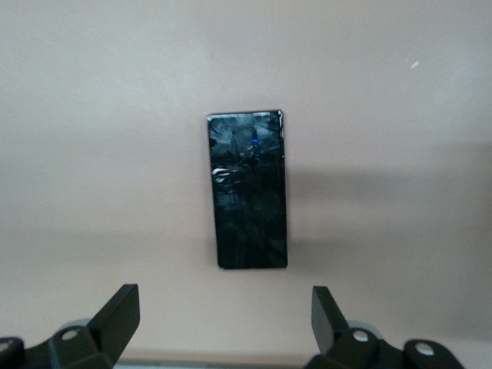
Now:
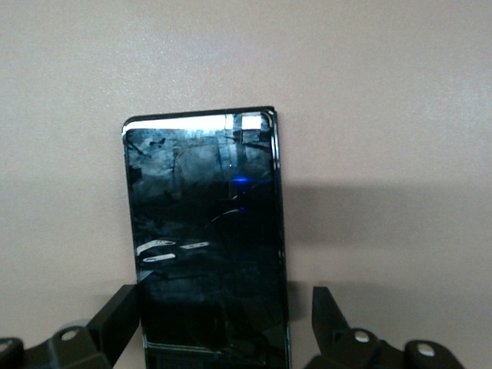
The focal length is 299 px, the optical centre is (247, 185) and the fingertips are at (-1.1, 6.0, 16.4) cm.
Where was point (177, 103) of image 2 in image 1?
[232, 106]
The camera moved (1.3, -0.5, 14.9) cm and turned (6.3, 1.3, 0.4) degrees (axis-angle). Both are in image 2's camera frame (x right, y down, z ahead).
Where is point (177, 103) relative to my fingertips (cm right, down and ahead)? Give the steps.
In image 1: (232, 106)
Lens distortion: small
Corrected for the turn = (232, 106) rotated by (-6.3, -1.3, -0.4) degrees = (225, 140)
Disparity in x = 225 - 177 = 48 px
Pixels from centre = 225 - 247 = -22 px
Depth = (focal length * move right - pixels from centre * move ahead) / disparity = (299 * 1.3 - (-22) * 14.9) / 48 = (388.7 - (-327.8)) / 48 = 716.5 / 48 = 14.9 cm
Right of the camera = (x - centre x) * depth / focal length = (177 - 247) * 14.9 / 299 = -3.5 cm
Down from the camera = (y - centre y) * depth / focal length = (103 - 185) * 14.9 / 299 = -4.1 cm
Offset = (right, down, depth) - fingertips = (-3.5, -4.1, 14.9) - (-1.1, 6.0, 16.4) = (-2.4, -10.1, -1.5) cm
Between the fingers? no
